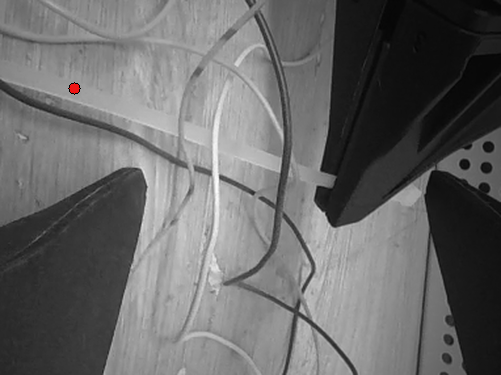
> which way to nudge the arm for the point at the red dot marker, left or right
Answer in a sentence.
From the hand's current position, the point at the red dot marker is to the left.
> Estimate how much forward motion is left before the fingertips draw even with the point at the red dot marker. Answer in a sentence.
Along the tool axis, the point at the red dot marker sits beyond the tool tip by 1.2 cm.
